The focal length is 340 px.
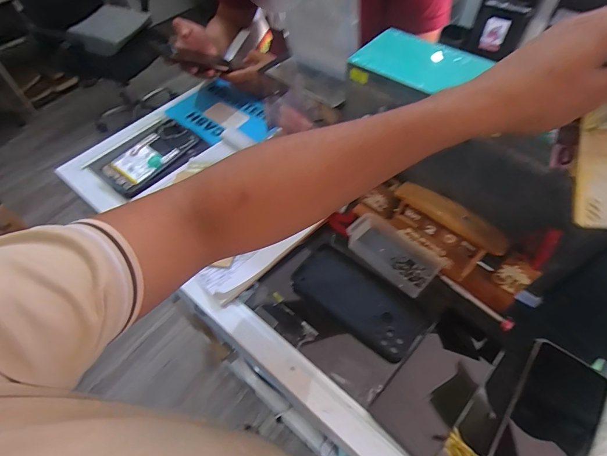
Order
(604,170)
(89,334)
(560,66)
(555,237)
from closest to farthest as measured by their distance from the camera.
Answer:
(89,334) → (560,66) → (604,170) → (555,237)

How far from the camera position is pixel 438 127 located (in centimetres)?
25.9

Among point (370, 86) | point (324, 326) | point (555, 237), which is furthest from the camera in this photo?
point (324, 326)

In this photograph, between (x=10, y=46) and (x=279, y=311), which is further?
(x=10, y=46)

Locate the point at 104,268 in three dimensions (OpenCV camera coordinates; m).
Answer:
(-0.122, 0.025, 0.208)

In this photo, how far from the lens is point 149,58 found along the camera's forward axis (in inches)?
63.19

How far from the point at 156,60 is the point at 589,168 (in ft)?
6.027

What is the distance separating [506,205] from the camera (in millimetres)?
377

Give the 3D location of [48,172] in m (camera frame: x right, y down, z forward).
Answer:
(-1.269, -0.276, 1.689)

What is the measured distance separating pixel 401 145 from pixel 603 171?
16.0cm

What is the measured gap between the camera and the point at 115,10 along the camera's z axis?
4.836 feet

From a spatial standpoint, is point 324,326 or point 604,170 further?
point 324,326

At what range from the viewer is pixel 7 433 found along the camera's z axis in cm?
16.3

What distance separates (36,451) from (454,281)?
16.70 inches

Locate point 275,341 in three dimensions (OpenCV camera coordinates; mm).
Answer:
(-34, 137, 410)

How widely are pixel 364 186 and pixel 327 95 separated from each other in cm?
21.3

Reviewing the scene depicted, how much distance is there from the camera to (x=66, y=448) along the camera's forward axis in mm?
178

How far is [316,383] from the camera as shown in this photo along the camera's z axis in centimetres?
37.8

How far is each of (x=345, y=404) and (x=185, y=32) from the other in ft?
2.010

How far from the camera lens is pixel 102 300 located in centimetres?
20.7

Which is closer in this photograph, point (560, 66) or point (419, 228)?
point (560, 66)

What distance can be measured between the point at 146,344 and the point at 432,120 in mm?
1454

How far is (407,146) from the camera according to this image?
268 mm
